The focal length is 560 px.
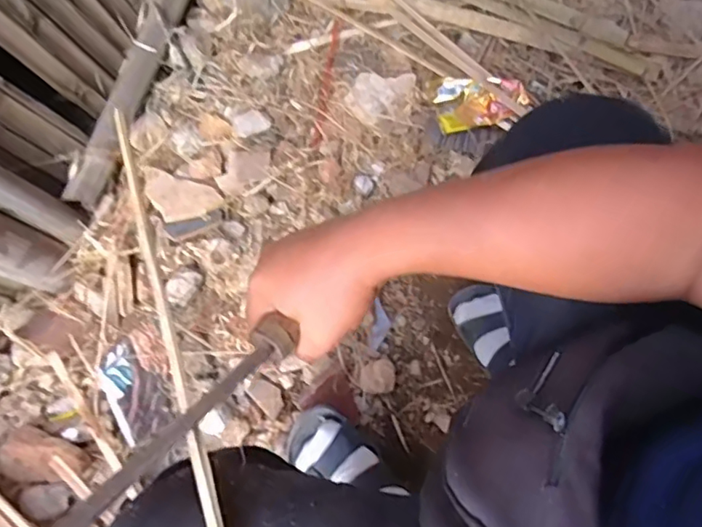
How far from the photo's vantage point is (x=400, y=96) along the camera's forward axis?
2.898ft

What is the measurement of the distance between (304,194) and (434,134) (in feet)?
0.736

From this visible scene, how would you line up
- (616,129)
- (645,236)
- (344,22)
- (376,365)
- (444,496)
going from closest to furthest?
(645,236) → (444,496) → (616,129) → (376,365) → (344,22)

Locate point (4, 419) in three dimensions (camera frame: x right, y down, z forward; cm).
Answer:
(-46.4, 21.3, 80.8)

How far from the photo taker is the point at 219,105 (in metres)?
0.912

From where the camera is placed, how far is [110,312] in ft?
2.737

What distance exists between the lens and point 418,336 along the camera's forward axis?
811 mm

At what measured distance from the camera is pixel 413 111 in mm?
884

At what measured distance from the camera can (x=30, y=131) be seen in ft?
2.693

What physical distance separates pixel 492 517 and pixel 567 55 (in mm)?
787

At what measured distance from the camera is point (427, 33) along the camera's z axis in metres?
0.892

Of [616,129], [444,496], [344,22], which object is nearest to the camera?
[444,496]

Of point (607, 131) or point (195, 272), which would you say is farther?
point (195, 272)

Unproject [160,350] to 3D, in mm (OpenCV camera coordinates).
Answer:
(-268, 126, 831)

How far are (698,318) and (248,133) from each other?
2.332 ft

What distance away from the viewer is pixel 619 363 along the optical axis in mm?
288

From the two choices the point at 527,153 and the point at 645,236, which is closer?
the point at 645,236

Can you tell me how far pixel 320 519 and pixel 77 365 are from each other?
1.811 feet

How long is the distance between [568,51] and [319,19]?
428 mm

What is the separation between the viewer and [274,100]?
0.912 metres

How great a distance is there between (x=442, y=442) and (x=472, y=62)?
577 mm

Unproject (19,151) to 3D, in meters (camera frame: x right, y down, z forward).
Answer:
(-0.446, -0.151, 0.816)

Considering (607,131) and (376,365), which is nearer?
(607,131)
